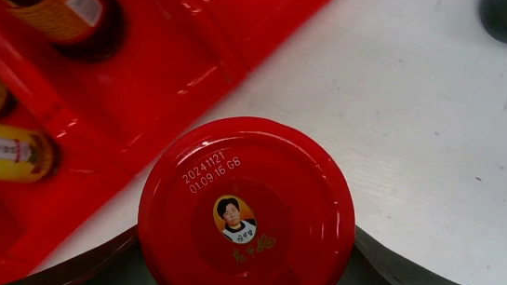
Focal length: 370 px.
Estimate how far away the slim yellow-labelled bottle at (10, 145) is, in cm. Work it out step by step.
Actual size ≈ 3.9 cm
Endpoints: (7, 180), (12, 127)
Size in pixels = √((12 - 7)² + (180 - 127)²) = 53 px
Depth = focal length · actual size / size in pixels = 370 · 3.9 / 53 = 27.2 cm
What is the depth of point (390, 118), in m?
0.309
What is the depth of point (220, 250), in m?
0.109
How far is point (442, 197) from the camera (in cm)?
30.6
